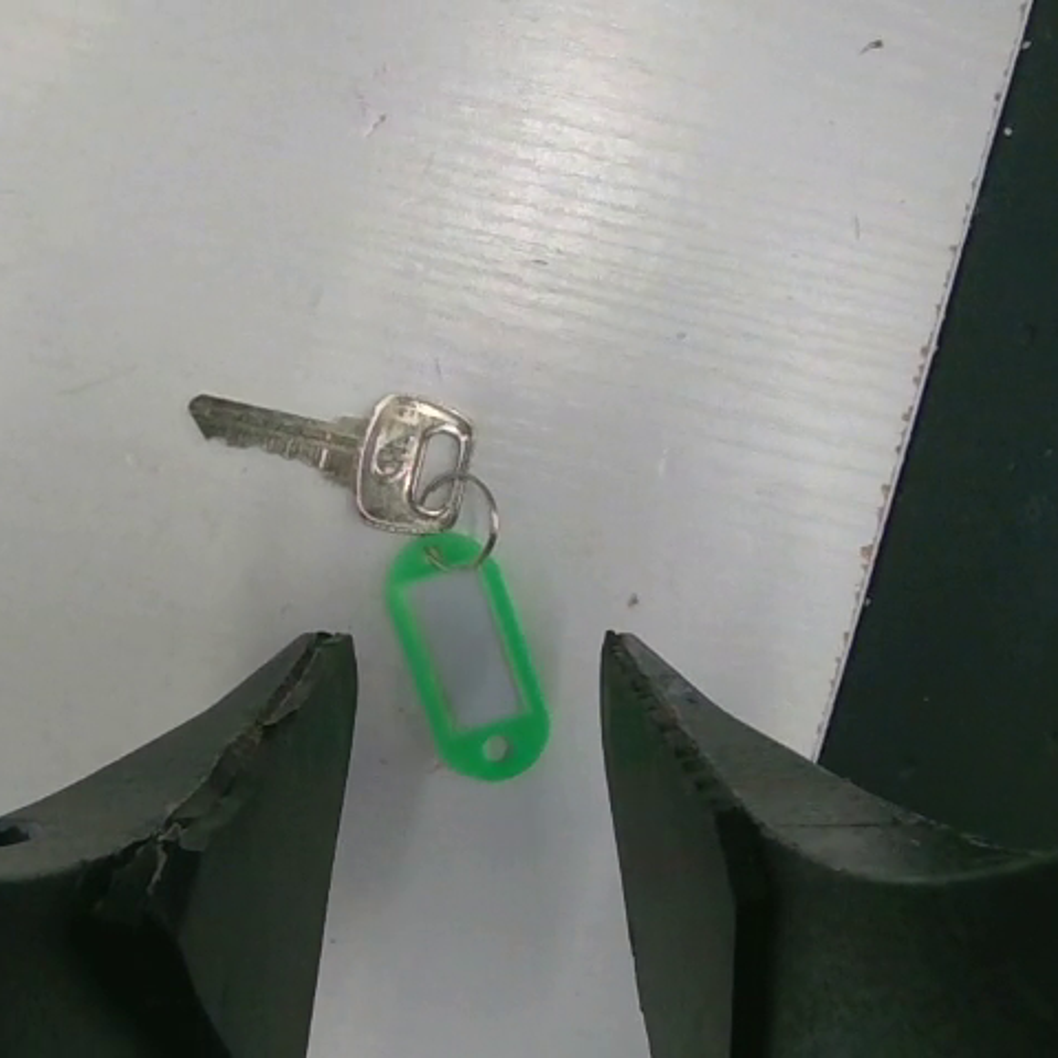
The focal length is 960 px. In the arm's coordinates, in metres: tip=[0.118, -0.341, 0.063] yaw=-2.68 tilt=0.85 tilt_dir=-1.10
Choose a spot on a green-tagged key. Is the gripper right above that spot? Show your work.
Green-tagged key: at (492, 739)
Going straight down, the gripper lands at: (476, 633)
Offset right in the image ≈ 0.003 m
Offset up in the image ≈ -0.021 m
Image right, in the arm's axes = (cos(yaw), sin(yaw)) = (cos(-2.68), sin(-2.68)) = (-0.895, -0.445)
Image up, in the arm's axes = (-sin(yaw), cos(yaw)) = (0.445, -0.895)
Move = offset right × image right + offset up × image up = 0.003 × (-0.895, -0.445) + (-0.021) × (0.445, -0.895) = (-0.012, 0.017) m
Goal = tip + move = (0.118, -0.341) + (-0.012, 0.017) = (0.106, -0.324) m
Length of the move = √((-0.012)² + 0.017²) = 0.021 m
Lined up (within 0.02 m)? 0.021 ≥ 0.02, so no
